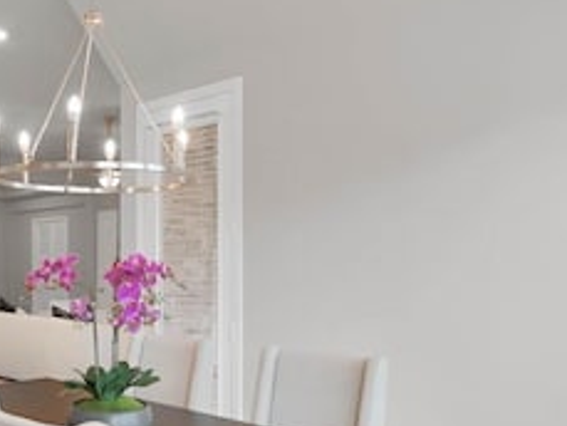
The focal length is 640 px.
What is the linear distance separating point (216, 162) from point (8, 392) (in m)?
2.11

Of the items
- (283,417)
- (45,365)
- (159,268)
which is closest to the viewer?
(159,268)

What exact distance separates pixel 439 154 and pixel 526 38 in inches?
23.3

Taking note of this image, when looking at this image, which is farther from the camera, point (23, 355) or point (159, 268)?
point (23, 355)

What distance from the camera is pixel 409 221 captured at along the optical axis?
341cm

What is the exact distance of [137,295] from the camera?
1790 millimetres

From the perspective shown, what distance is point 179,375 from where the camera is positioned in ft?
8.60

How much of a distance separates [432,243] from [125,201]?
2.16m

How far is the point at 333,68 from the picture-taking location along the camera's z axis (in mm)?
3707

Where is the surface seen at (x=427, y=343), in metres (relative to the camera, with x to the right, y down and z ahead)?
(0.66, 0.65, 3.32)

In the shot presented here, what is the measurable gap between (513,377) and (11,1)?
12.5 ft

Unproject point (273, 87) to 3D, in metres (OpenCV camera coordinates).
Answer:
(-0.11, -0.72, 3.91)

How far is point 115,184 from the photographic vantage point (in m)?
2.47

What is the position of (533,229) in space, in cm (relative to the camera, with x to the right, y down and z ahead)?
(104, 9, 312)

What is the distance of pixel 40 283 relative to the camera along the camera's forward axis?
1.98 metres

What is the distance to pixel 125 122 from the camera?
458cm

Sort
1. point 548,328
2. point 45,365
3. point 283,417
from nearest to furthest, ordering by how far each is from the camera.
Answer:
1. point 283,417
2. point 548,328
3. point 45,365

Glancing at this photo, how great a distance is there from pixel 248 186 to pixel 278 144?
1.02ft

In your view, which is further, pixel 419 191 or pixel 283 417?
pixel 419 191

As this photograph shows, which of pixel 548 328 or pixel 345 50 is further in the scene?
pixel 345 50

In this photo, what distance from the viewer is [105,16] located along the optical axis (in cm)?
425

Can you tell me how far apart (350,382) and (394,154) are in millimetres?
1497

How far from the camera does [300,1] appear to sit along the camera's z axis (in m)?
3.69
